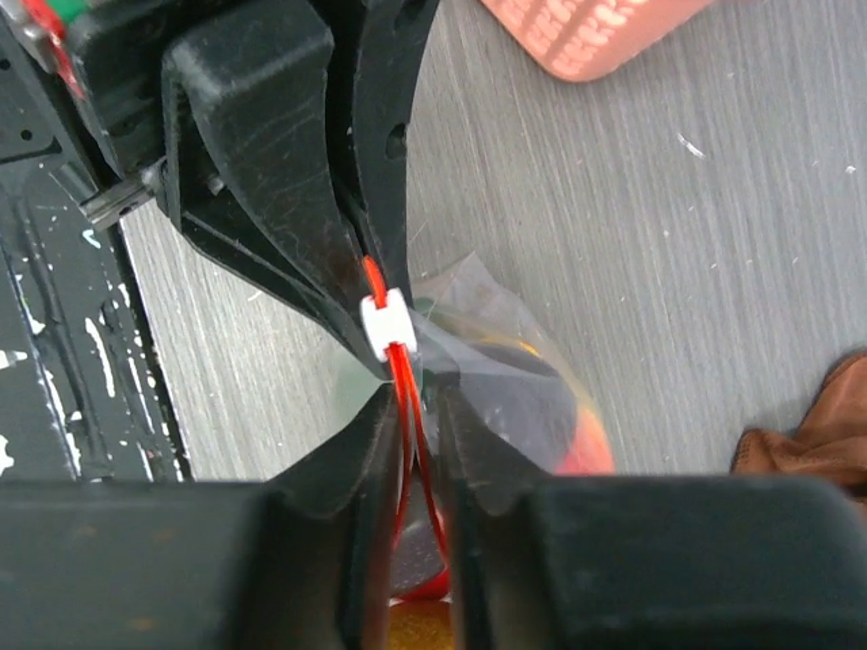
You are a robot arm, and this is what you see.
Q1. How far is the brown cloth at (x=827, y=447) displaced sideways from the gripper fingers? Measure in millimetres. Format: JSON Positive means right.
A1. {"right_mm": 265}

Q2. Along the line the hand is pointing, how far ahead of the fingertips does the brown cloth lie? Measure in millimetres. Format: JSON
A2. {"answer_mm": 81}

